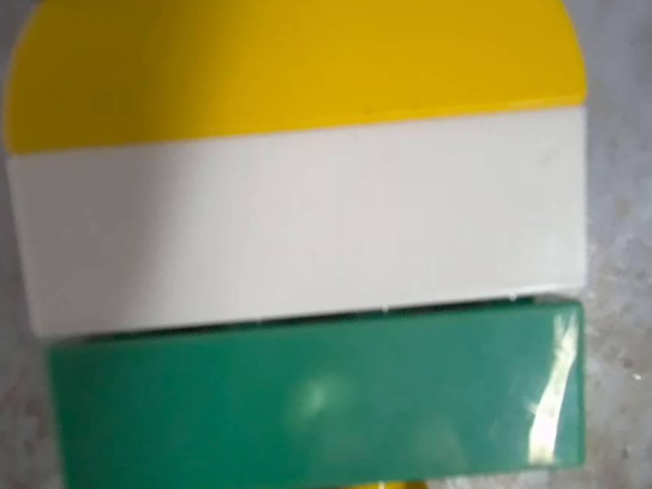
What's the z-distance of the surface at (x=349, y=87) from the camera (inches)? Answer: 2.3
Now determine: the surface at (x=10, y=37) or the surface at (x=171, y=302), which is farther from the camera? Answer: surface at (x=10, y=37)
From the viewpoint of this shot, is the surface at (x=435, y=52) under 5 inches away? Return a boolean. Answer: true
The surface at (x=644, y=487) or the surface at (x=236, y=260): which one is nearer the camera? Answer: surface at (x=236, y=260)
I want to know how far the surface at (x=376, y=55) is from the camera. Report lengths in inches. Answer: 2.3
